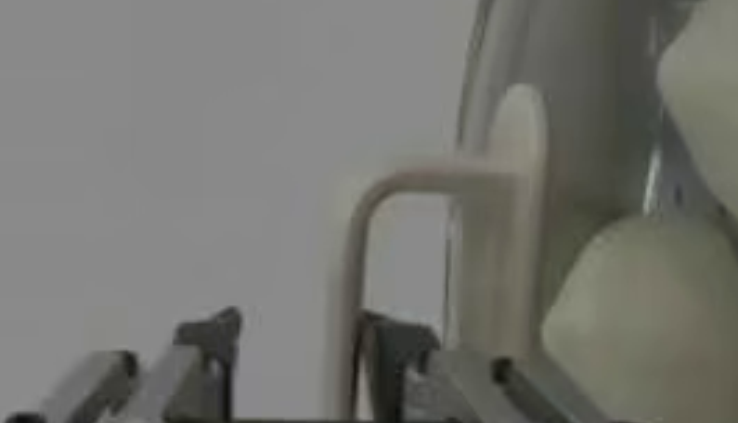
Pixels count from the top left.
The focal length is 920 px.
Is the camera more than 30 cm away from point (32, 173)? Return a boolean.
True
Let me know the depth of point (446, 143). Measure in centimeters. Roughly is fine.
56
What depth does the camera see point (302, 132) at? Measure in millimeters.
552
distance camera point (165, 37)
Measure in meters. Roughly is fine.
0.54
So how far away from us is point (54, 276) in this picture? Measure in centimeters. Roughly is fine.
54
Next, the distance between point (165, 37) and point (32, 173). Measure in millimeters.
115
